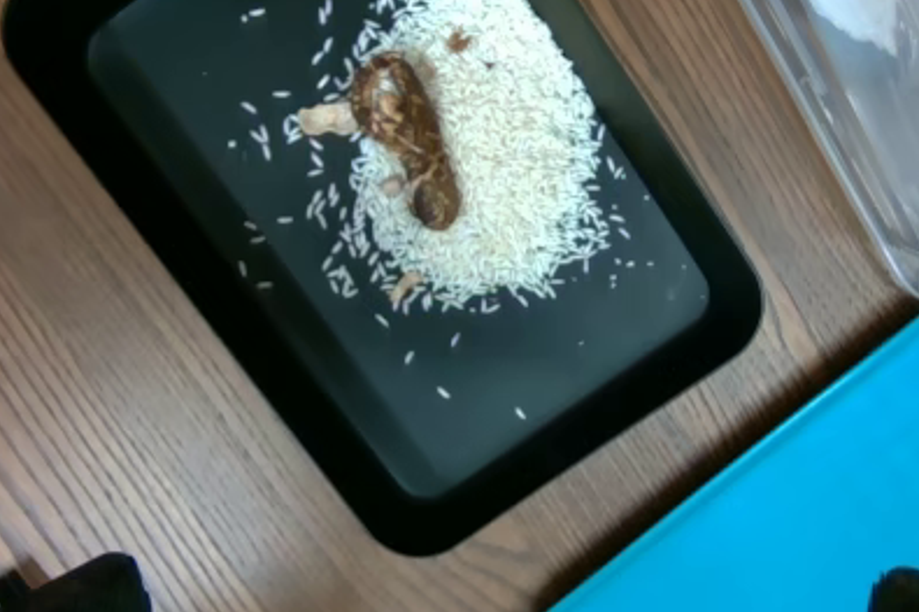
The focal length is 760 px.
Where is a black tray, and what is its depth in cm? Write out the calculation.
Location: (140, 59)
Opposite edges: (191, 295), (586, 19)
Size in pixels = sqrt((586 - 191)**2 + (295 - 19)**2) = 482 px
Physical size ~ 20.5 cm
Distance = focal length * physical size / size in pixels = 760 * 20.5 / 482 = 32.3 cm
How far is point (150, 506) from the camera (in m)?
0.343
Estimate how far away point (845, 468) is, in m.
0.348
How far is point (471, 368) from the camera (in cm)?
33.7
